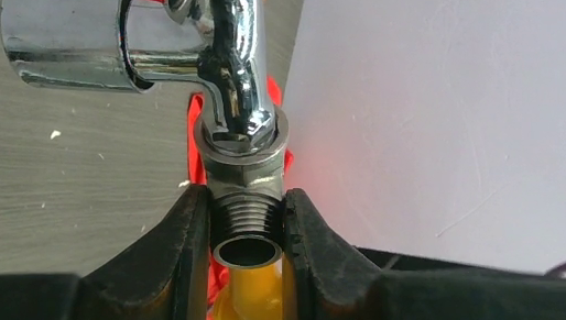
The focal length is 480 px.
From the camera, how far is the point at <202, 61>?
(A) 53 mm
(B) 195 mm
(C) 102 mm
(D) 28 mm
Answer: C
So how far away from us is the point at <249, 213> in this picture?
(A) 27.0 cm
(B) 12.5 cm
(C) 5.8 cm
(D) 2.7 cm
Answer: B
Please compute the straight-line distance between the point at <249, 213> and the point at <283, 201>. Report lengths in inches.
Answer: 0.4 in
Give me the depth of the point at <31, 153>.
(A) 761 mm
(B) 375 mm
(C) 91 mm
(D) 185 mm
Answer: B
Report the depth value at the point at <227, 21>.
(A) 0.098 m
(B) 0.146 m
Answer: A
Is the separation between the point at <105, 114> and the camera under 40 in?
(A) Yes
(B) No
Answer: A
